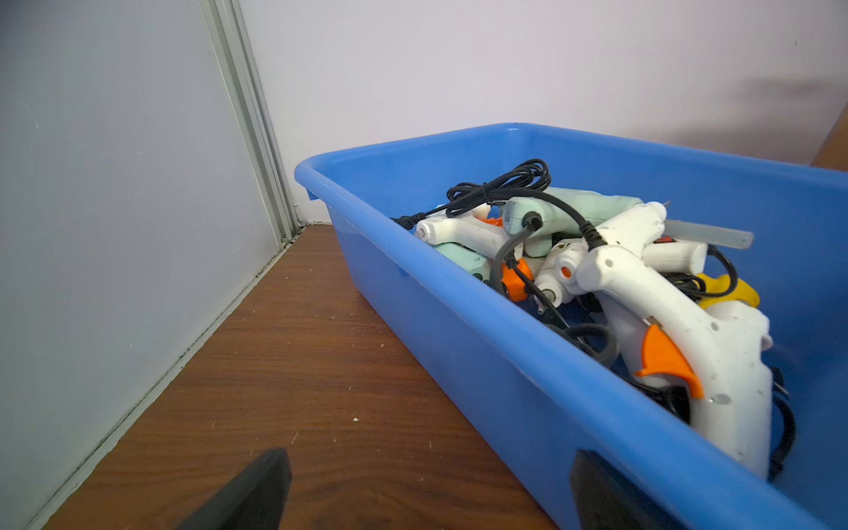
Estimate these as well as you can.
how far away is the white glue gun at x=702, y=346 from the camera in this shot
Options: 14.4 centimetres | 49.0 centimetres | 26.6 centimetres | 7.8 centimetres
-> 14.4 centimetres
do i go right to grab the white glue gun at x=702, y=346?
Options: Yes | No
-> Yes
